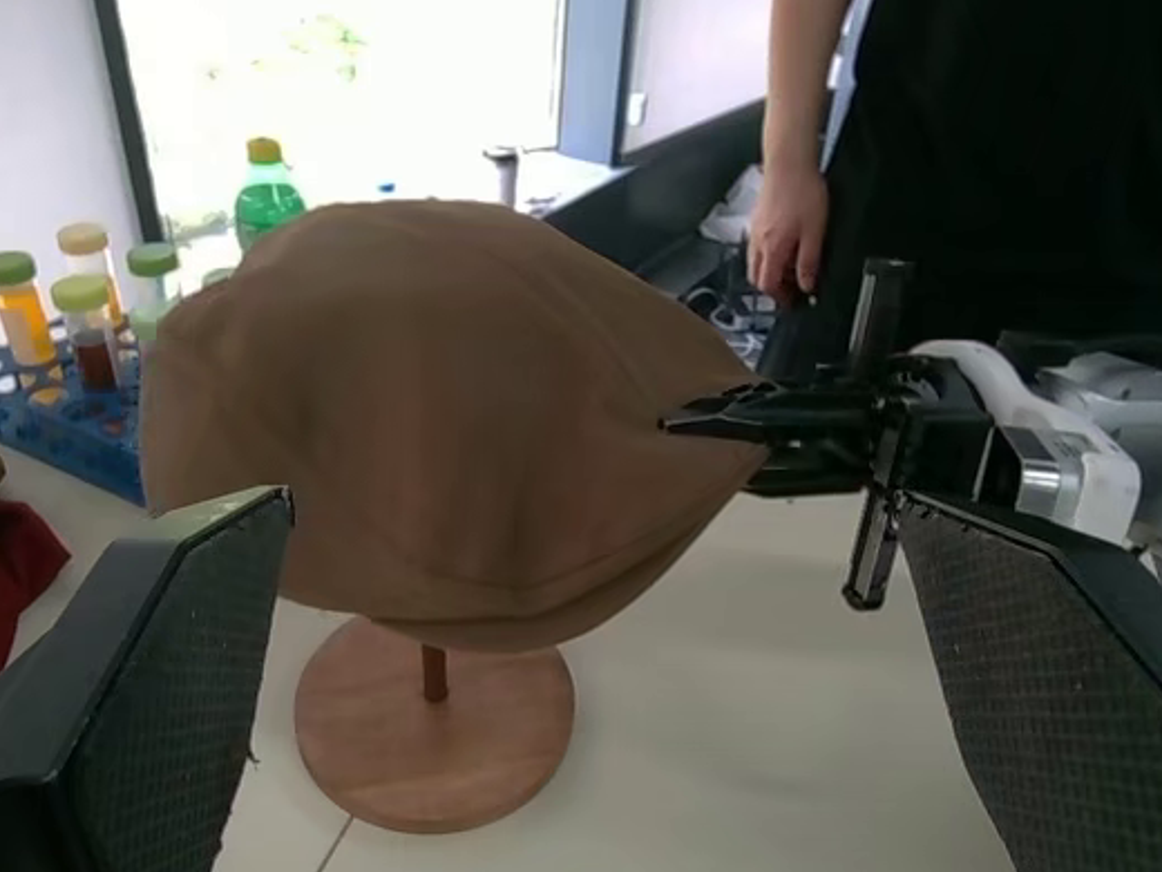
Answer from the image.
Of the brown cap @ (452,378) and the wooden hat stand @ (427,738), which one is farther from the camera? wooden hat stand
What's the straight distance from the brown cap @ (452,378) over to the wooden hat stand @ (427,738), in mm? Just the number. 218
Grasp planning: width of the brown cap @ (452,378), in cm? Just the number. 16.7
